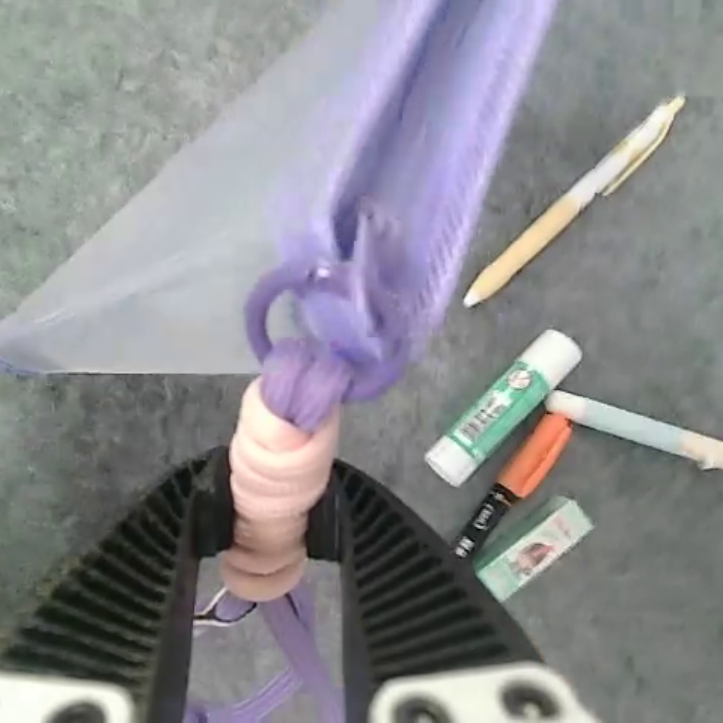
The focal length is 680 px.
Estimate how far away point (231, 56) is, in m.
0.32
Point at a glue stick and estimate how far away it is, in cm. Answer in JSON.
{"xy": [502, 404], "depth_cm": 29.8}
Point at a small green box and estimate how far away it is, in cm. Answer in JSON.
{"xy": [535, 547], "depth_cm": 29.5}
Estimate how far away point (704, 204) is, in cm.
32.7
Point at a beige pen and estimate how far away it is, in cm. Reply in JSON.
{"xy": [577, 198], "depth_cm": 31.7}
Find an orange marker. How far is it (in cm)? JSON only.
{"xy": [515, 482], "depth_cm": 30.0}
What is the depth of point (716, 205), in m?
0.33
